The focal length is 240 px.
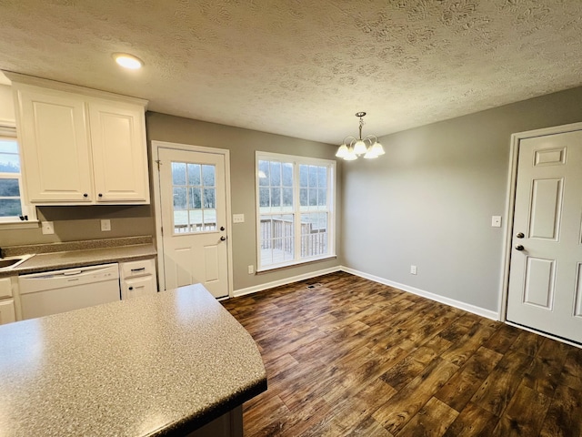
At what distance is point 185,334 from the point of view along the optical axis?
965 millimetres

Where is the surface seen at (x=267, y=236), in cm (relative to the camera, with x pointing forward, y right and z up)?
(392, -37, -29)

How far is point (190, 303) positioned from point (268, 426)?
1.00m

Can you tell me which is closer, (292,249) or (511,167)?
(511,167)

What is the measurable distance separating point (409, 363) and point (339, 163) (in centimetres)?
332

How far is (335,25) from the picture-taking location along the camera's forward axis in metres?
1.45

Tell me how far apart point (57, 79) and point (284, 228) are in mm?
3044

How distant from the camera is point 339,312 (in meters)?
3.00

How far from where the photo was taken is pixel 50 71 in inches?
75.4

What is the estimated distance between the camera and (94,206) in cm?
258

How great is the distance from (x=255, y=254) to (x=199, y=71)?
2447 mm

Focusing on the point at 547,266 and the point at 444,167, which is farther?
the point at 444,167

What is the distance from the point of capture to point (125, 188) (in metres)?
2.42

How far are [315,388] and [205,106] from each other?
2841 millimetres

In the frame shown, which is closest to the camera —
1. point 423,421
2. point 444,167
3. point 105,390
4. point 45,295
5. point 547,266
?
point 105,390

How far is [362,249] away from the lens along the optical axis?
14.1 feet

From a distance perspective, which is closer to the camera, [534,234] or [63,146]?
[63,146]

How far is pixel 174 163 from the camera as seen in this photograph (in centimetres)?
297

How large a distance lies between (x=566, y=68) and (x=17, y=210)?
4.95m

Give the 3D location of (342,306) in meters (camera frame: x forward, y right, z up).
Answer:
(3.18, 0.67, -1.14)

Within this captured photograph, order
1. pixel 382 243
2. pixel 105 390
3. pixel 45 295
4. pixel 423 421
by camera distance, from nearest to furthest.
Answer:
pixel 105 390 < pixel 423 421 < pixel 45 295 < pixel 382 243

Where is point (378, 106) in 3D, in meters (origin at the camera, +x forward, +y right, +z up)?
(2.66, 0.96, 1.22)

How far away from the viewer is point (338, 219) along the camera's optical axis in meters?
4.63
